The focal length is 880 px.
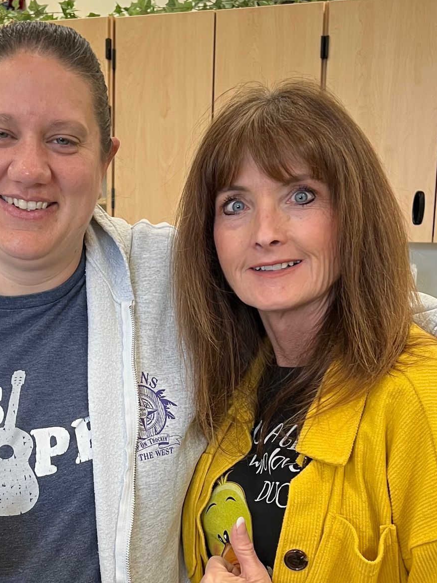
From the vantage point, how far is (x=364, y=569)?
1019 mm

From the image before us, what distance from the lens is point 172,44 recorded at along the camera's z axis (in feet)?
11.0

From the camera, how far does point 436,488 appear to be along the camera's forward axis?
97cm

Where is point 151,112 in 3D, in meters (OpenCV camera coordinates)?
(-0.26, -0.67, 3.40)

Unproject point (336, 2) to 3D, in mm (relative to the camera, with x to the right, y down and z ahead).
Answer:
(393, -976, 3204)

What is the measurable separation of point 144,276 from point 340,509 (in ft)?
1.44

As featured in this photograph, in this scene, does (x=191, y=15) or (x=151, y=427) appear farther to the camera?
(x=191, y=15)

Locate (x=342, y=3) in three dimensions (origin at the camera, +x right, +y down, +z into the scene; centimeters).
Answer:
(41, -97, 320)

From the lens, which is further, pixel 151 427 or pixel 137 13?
pixel 137 13

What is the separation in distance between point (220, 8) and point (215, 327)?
2389 mm

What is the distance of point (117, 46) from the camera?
343cm

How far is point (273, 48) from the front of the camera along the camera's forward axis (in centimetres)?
327

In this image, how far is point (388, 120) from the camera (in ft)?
10.4

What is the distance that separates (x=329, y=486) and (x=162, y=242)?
471 mm

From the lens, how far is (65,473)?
106cm

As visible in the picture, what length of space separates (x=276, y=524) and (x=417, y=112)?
234 centimetres

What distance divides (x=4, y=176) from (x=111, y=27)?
2485mm

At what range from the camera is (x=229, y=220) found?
1.17 meters

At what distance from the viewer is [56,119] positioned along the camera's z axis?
1.12 meters

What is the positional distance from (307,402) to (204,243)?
0.88 ft

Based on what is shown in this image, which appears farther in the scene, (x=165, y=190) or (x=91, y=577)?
(x=165, y=190)
